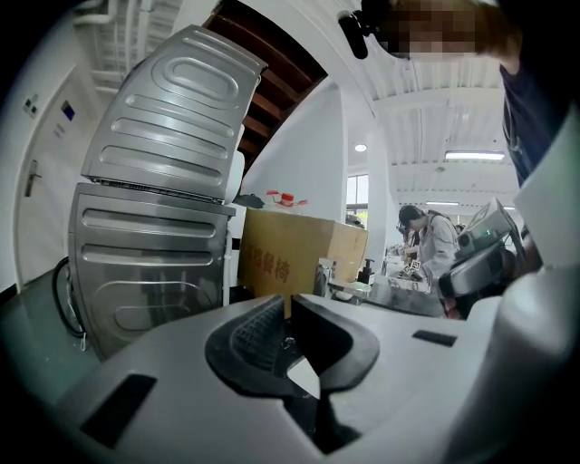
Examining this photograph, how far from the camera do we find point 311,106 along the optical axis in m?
1.26

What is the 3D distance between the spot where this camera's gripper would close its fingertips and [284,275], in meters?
0.43

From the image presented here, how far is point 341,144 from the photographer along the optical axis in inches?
39.33

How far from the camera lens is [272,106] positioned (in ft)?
4.00

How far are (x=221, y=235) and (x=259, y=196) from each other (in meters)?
1.44

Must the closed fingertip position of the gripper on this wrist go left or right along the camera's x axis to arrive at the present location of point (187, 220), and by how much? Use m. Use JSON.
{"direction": "left", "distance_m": 0.319}

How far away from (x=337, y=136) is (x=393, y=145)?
6.490 feet

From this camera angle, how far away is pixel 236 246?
103.9 cm

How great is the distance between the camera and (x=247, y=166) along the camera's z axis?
1.77 meters

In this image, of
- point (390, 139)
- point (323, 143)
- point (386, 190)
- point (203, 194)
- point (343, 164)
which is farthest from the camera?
point (390, 139)

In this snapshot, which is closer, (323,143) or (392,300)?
(392,300)

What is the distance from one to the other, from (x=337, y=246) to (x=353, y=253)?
0.623 feet

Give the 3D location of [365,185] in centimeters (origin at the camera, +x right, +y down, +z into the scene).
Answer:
(247.7, -149.6, 401.6)

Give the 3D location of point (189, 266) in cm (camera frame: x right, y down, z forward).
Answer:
(-31.7, 11.4, 37.0)

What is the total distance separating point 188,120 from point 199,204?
287 millimetres

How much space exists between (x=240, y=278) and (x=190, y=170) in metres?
0.65

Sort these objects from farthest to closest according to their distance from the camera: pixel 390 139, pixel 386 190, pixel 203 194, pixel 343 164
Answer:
1. pixel 390 139
2. pixel 386 190
3. pixel 343 164
4. pixel 203 194

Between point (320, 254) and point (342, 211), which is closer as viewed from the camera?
point (320, 254)

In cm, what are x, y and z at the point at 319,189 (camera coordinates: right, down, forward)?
(25.3, -35.3, 112.8)

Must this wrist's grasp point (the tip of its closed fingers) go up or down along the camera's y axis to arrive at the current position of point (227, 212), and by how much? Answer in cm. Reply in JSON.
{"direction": "up", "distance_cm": 11.8}

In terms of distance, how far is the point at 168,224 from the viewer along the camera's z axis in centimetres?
31.8

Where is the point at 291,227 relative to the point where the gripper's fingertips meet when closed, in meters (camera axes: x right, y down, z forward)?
(-0.002, -0.069, 0.408)

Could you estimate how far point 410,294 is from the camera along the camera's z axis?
0.51m

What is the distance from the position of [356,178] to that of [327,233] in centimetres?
465.5

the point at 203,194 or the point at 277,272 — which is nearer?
the point at 203,194

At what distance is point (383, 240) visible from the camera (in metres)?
1.43

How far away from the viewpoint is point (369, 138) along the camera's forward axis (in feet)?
5.14
